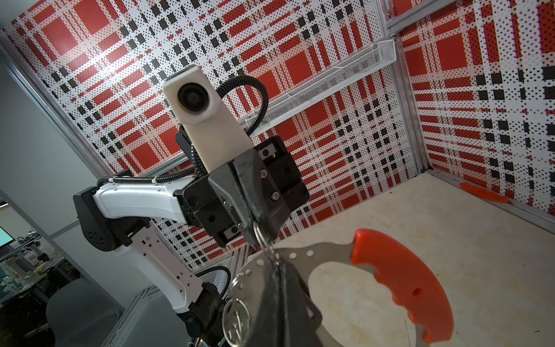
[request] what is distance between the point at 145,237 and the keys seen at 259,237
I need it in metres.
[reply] 0.414
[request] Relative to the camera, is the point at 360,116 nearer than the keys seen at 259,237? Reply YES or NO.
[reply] NO
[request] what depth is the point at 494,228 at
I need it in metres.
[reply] 0.427
